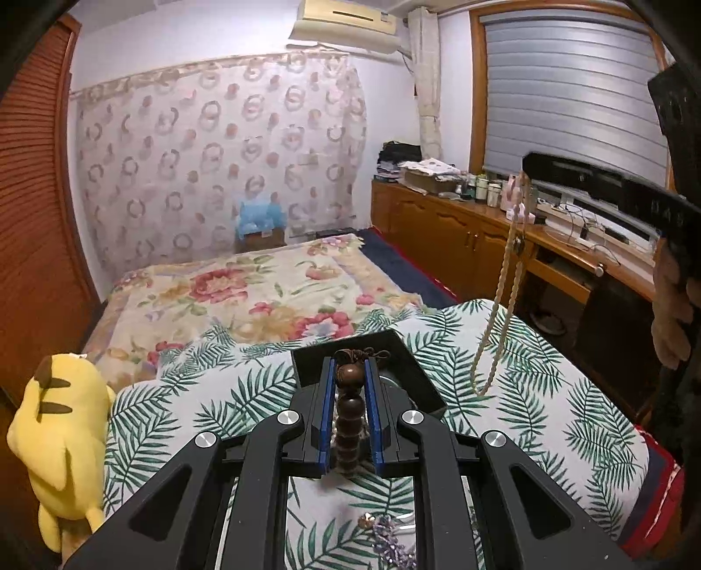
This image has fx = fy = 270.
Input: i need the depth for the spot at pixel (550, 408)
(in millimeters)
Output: Close to 270 millimeters.
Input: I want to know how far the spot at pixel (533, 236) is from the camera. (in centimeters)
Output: Somewhere near 106.4 centimeters.
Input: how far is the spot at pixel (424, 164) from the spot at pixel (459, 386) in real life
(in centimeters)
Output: About 179.8 centimeters apart.
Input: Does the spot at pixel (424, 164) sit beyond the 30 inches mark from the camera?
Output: Yes
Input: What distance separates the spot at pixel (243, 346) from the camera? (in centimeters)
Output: I'd say 74.2 centimeters.
